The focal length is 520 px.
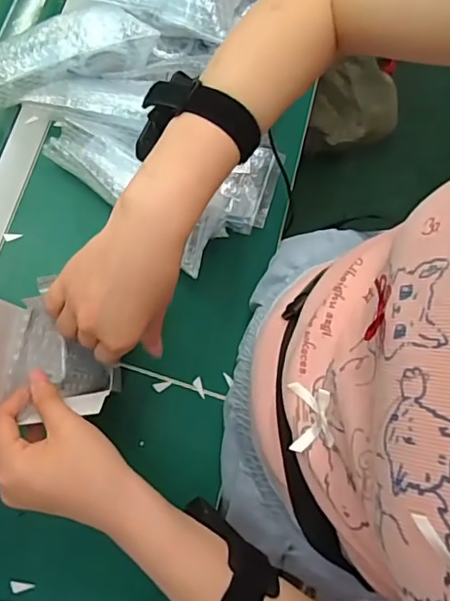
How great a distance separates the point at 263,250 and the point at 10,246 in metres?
0.284

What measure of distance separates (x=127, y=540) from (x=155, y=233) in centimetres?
18.7

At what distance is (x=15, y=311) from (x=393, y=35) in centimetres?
29.8

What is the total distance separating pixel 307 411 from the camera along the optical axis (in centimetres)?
37.2

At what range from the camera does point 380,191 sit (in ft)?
4.640

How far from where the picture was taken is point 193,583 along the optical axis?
1.100 feet

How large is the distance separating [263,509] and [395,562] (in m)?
0.242

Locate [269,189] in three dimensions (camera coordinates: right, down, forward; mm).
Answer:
(42, -127, 571)

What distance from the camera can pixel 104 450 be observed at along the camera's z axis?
0.340m

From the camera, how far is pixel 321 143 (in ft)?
4.542

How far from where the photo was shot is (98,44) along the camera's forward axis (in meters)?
0.494

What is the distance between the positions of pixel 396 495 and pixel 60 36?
0.503 meters

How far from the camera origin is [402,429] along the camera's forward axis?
253mm

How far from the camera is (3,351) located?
1.122 feet

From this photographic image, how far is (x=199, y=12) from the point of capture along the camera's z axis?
19.06 inches

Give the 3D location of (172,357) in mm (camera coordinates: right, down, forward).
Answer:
(-64, 53, 563)

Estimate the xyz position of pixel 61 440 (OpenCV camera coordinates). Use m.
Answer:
(-0.107, 0.084, 0.330)
